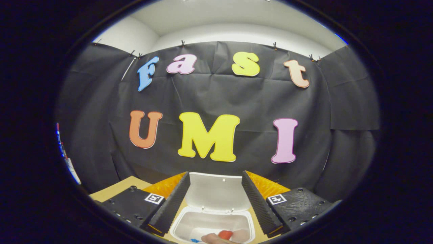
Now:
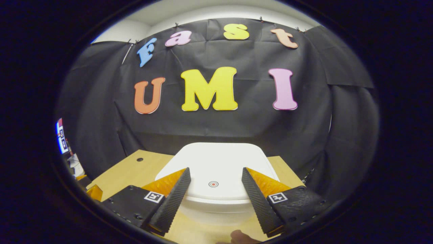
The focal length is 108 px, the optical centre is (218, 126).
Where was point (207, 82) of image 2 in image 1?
[207, 130]
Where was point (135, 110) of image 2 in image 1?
[129, 141]
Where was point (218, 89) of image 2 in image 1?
[217, 140]
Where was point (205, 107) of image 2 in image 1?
[202, 156]
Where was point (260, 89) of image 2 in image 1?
[262, 142]
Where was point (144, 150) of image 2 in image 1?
[138, 178]
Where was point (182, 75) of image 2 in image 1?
[180, 116]
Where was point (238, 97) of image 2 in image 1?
[238, 149]
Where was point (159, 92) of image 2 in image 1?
[155, 128]
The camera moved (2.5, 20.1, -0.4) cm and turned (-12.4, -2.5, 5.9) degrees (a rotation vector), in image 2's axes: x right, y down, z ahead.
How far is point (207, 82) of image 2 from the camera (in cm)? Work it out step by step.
In image 1: (207, 130)
Lens distortion: too large to triangulate
Estimated depth ≈ 61.3 cm
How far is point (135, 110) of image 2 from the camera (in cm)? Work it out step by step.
In image 1: (129, 141)
Lens distortion: too large to triangulate
Estimated depth ≈ 69.0 cm
